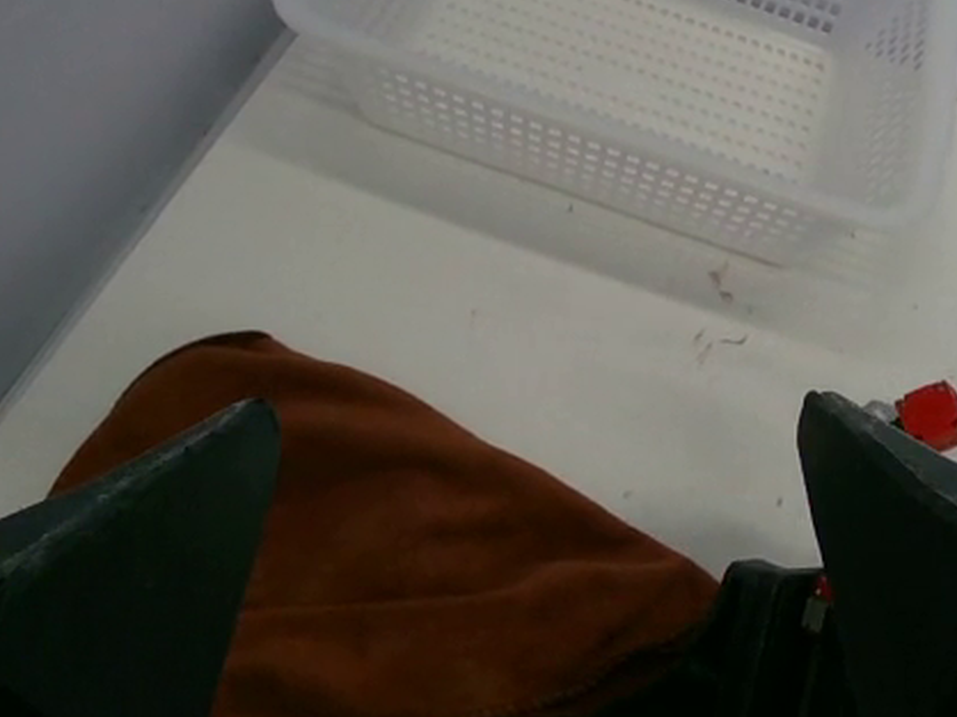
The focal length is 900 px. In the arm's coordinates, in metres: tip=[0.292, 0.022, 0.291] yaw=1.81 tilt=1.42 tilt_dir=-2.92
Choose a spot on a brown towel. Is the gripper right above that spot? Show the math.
Brown towel: pixel (445, 605)
Where the gripper would land: (469, 666)
Gap right in the image ≈ -0.012 m
Gap up in the image ≈ 0.023 m
Image right, in the arm's axes = (cos(yaw), sin(yaw)) = (cos(1.81), sin(1.81)) = (-0.237, 0.972)
Image up, in the arm's axes = (-sin(yaw), cos(yaw)) = (-0.972, -0.237)
Move = gap right × image right + gap up × image up = -0.012 × (-0.237, 0.972) + 0.023 × (-0.972, -0.237) = (-0.020, -0.017) m
Goal = tip + move = (0.292, 0.022) + (-0.020, -0.017) = (0.272, 0.005) m
Distance to move = √((-0.020)² + (-0.017)²) = 0.026 m
Lined up (within 0.02 m)? 0.026 ≥ 0.02, so no
